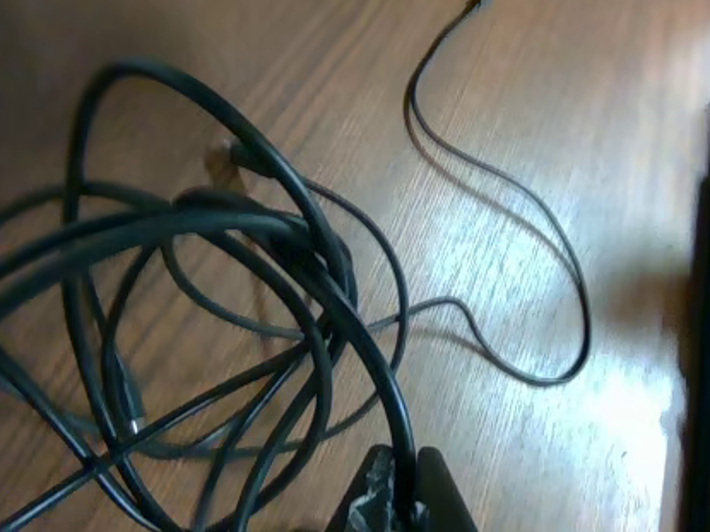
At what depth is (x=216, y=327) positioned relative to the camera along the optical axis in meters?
0.25

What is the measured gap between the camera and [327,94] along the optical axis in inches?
12.39

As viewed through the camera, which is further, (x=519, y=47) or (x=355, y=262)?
(x=519, y=47)

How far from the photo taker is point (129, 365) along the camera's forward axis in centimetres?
23.2

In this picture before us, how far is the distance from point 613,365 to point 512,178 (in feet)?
0.45

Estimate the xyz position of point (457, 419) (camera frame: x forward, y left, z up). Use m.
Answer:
(0.284, -0.054, -0.080)

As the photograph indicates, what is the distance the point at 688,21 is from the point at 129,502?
0.63m

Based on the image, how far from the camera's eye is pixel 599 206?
38.5 centimetres

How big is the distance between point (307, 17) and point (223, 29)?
5.2 centimetres

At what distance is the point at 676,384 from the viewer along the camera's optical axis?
1.188 feet

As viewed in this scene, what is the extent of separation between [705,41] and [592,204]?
0.31 metres

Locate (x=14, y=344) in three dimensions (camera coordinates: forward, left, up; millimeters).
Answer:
(219, 125, -29)

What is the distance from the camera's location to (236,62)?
297 millimetres

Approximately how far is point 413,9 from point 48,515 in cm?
33.6

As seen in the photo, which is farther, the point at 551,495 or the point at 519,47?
the point at 519,47

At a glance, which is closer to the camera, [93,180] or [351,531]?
[351,531]

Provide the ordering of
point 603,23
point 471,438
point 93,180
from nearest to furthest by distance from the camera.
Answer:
point 93,180 < point 471,438 < point 603,23

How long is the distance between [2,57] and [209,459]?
0.620ft

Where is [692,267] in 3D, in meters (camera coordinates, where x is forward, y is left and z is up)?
(0.410, -0.266, -0.001)

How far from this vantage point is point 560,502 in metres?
0.29

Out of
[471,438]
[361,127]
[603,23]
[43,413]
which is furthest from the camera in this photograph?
[603,23]

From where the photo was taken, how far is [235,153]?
27.8 centimetres

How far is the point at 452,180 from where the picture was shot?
333mm
